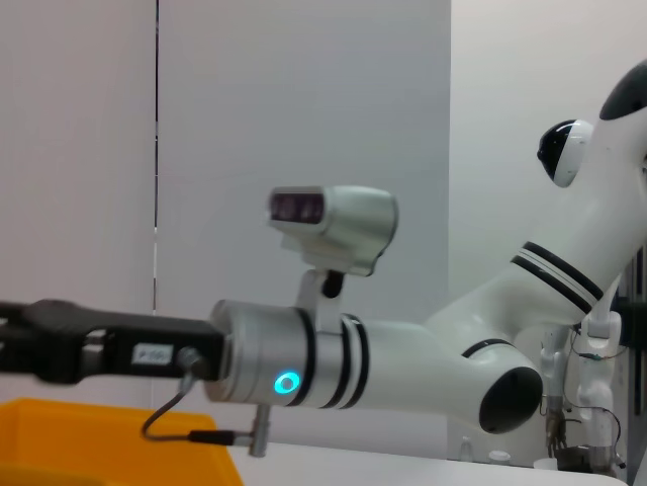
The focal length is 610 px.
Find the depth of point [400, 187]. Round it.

32 in.

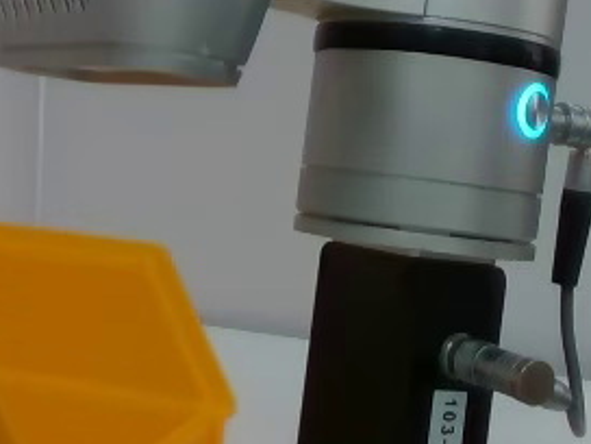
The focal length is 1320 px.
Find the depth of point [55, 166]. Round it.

36 in.

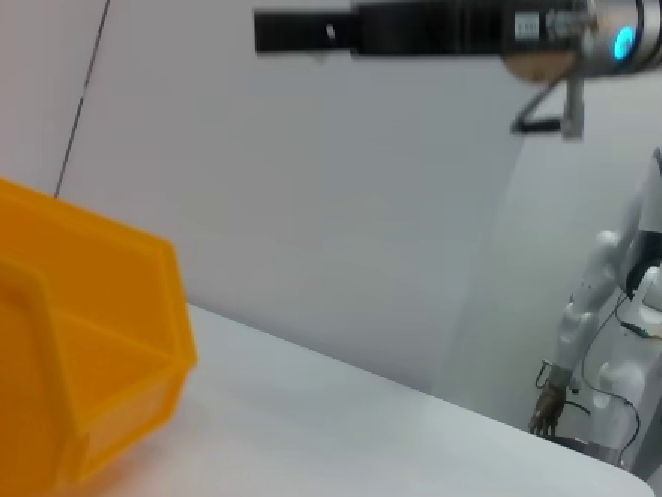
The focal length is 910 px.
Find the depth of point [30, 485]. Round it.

16 in.

